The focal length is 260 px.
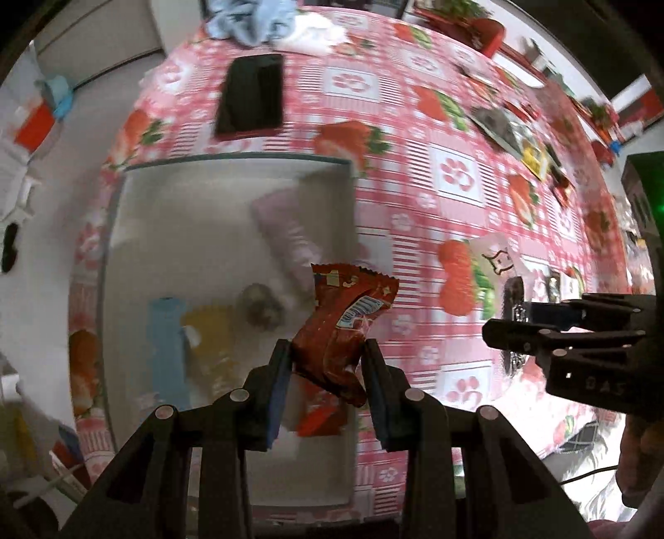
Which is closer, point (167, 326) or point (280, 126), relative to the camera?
point (167, 326)

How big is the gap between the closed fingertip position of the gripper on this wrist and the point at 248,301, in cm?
8.0

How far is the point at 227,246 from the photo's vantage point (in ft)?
0.68

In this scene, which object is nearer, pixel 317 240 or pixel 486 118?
pixel 317 240

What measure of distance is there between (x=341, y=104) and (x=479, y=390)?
14.31 inches

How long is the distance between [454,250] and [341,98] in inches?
8.84

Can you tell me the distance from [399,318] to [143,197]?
0.909 ft

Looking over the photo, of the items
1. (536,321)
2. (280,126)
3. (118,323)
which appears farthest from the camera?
(280,126)

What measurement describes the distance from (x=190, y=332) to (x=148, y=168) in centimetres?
15.5

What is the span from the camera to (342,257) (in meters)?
0.22

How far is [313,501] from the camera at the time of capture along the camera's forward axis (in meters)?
0.18

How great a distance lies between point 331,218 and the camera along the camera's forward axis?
0.731 feet

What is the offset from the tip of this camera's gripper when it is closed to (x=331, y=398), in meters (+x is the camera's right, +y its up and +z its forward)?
(0.004, -0.052, 0.048)

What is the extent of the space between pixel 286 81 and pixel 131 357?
358 millimetres

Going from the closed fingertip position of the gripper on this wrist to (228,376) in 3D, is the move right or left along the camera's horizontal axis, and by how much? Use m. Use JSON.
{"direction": "left", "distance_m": 0.076}

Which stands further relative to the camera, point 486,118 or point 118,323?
point 486,118

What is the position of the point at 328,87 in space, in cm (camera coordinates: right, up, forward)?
(0.3, 24.7, 25.6)

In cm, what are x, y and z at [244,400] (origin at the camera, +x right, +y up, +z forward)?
(-2.6, -3.8, 7.3)

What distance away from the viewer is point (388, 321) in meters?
0.22

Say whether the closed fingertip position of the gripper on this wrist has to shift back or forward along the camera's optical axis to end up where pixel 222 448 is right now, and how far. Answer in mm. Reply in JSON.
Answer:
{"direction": "back", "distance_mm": 79}

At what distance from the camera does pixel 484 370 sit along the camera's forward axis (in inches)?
8.92

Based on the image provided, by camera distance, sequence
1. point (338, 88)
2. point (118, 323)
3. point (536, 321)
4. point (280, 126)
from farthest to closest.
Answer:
1. point (338, 88)
2. point (280, 126)
3. point (118, 323)
4. point (536, 321)

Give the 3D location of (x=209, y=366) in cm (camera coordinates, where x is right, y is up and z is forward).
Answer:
(-8.9, -6.4, 17.4)

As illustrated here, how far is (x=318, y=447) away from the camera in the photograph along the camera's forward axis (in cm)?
19.0

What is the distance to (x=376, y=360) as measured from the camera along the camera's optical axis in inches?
3.79

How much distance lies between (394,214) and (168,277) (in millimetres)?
219

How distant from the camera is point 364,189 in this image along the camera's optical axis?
0.24 meters
